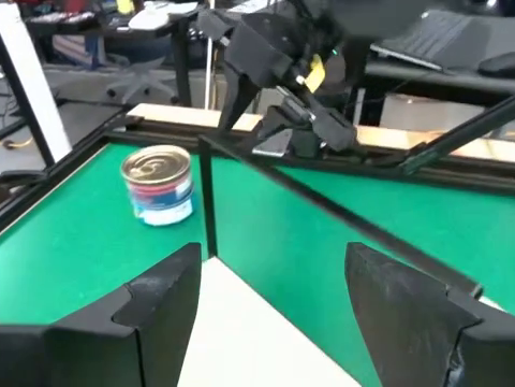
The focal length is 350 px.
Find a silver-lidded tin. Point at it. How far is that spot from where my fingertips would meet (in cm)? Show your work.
Where the fingertips would meet: pixel (276, 257), depth ≈ 11.0 cm
Silver-lidded tin: pixel (157, 167), depth ≈ 42.8 cm
Forward = object depth − fingertip depth = 42.8 − 11.0 = 31.8 cm
Right of the fingertips ≈ -11.8 cm
Down from the fingertips ≈ -5.5 cm
Straight-line distance = √(forward² + right² + down²) = √(31.8² + (-11.8)² + (-5.5)²) = 34.4 cm
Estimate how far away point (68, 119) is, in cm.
250.5
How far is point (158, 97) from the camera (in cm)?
271.8
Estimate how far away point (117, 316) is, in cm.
6.1
